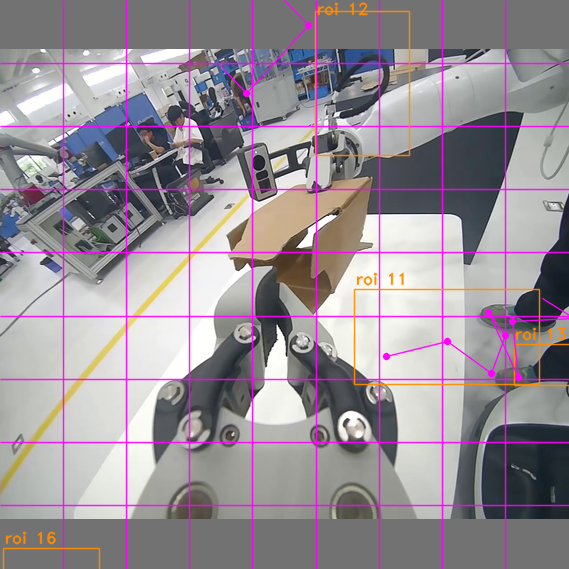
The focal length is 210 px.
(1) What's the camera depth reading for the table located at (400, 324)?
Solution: 0.42 m
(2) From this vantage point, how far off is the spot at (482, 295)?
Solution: 1.06 m
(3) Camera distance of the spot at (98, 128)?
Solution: 4.27 m
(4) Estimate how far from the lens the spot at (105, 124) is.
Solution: 4.27 m
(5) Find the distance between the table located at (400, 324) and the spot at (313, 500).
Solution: 0.44 m
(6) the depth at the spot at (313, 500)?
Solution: 0.05 m
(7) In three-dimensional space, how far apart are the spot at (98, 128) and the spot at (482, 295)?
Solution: 6.90 m
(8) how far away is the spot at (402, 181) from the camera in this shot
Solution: 1.02 m
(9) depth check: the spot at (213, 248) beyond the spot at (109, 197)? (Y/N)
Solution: N
